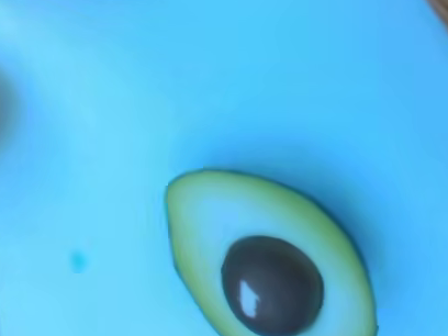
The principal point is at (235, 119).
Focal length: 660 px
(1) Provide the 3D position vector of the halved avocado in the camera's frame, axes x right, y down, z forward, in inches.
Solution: (0.5, 2.1, 9.1)
